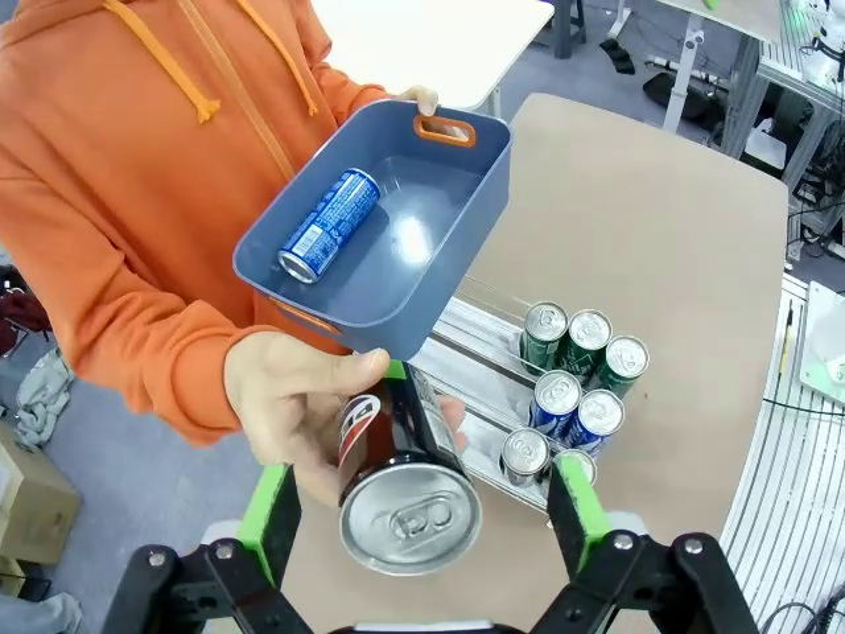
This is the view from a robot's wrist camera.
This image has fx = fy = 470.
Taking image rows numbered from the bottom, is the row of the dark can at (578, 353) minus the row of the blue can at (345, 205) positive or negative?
Negative

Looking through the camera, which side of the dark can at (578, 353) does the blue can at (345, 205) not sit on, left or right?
Right

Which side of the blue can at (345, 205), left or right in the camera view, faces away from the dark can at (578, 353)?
Left

